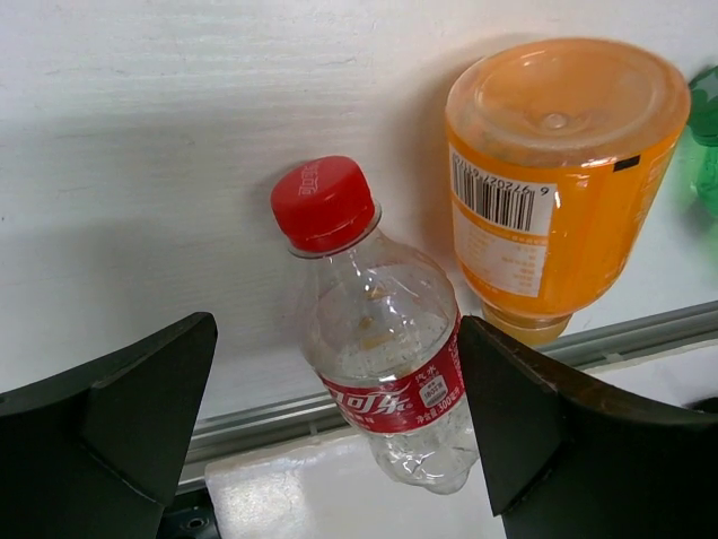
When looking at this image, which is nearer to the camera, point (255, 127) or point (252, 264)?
point (255, 127)

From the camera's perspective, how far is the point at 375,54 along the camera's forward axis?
14.8 centimetres

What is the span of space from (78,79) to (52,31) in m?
0.013

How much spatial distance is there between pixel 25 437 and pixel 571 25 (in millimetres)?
198

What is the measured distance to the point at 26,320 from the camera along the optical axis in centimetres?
15.8

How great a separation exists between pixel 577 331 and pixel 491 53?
0.176 metres

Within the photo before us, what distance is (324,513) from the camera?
26.2cm

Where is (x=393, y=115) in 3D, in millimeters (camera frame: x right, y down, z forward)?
(12, -55, 161)

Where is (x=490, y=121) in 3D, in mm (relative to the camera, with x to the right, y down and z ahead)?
(36, -41, 124)

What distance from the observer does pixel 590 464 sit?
2.62 inches

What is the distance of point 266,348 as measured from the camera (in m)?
0.199

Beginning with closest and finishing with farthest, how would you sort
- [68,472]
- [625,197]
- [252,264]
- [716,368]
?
1. [68,472]
2. [625,197]
3. [252,264]
4. [716,368]

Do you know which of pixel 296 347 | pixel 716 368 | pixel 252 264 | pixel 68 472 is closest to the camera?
pixel 68 472

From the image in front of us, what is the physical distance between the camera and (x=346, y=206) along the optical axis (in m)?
0.133

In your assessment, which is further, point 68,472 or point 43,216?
point 43,216

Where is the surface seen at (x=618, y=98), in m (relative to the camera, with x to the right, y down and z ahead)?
(0.069, -0.045, 0.119)

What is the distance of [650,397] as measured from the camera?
1.026 feet

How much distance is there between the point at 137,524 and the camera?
3.82 inches

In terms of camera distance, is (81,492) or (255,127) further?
(255,127)

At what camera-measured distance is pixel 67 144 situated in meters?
0.133

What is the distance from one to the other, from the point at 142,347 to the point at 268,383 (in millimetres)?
108

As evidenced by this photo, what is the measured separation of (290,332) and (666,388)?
0.280 m

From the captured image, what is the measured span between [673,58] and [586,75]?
0.091 meters
